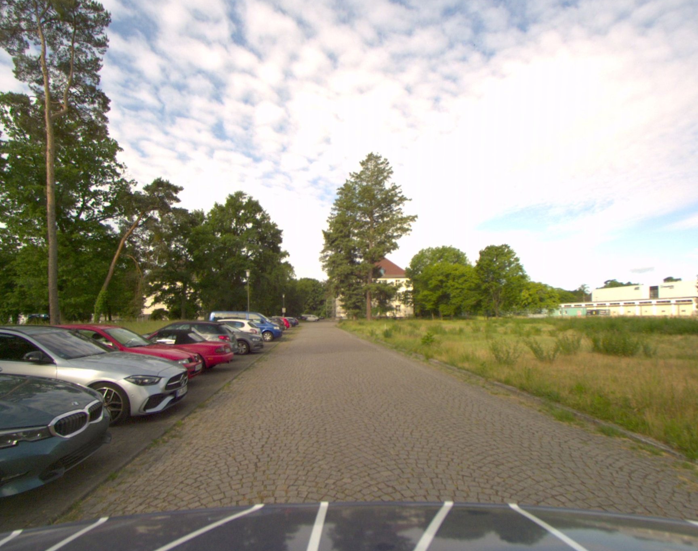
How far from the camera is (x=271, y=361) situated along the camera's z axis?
13626 mm

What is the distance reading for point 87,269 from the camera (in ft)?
134

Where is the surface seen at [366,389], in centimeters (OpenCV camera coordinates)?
(39, 252, 793)

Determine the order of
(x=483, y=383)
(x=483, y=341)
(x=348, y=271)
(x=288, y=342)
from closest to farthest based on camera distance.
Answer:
(x=483, y=383), (x=483, y=341), (x=288, y=342), (x=348, y=271)

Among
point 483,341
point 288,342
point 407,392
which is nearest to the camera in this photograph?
point 407,392

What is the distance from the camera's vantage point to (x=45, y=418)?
3056 millimetres

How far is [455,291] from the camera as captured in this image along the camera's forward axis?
215 ft

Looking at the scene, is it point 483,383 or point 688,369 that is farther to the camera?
point 688,369

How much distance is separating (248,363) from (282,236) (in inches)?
2601

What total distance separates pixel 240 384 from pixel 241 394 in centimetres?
137

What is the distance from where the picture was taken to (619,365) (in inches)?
413

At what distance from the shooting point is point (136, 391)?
505cm

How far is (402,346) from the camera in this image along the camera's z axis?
668 inches

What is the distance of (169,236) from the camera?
1827 inches

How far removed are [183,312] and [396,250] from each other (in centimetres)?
3677

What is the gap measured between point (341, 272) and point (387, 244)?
927cm

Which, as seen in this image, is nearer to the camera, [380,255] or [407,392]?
[407,392]

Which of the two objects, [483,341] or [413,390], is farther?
[483,341]

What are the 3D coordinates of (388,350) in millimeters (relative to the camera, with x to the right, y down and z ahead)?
(1843, 3586, 17233)

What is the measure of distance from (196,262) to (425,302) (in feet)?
136

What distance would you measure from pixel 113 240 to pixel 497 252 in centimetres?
5485

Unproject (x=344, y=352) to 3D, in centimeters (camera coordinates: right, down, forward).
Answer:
(-22, 337, 1585)

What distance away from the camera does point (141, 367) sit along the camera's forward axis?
592 centimetres
